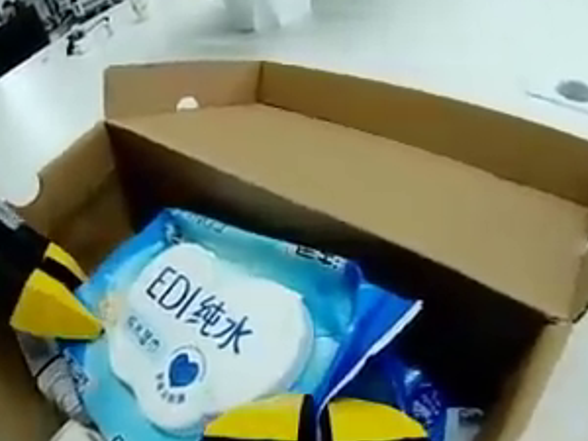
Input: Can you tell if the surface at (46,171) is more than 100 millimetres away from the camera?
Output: Yes
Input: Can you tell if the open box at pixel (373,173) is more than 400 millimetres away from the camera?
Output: No
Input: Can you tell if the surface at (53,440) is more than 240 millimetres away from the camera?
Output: No
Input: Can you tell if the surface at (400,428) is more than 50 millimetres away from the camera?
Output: Yes
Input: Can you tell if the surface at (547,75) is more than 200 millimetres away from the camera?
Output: Yes
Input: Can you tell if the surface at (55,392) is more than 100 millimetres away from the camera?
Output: Yes
